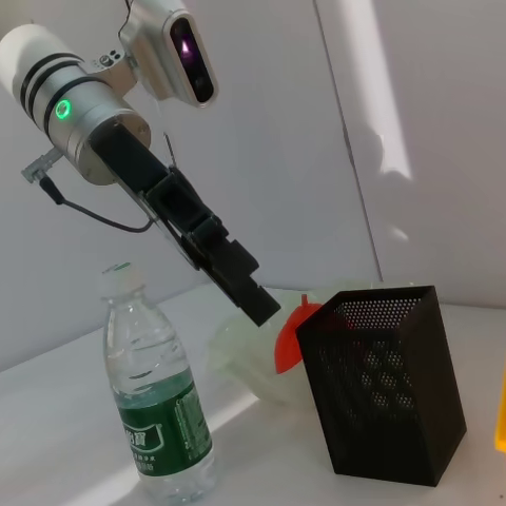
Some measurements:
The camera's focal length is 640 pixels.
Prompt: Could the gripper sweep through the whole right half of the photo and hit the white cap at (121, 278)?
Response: no

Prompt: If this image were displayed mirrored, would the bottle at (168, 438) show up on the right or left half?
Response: right

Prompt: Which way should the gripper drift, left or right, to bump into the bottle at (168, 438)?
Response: left

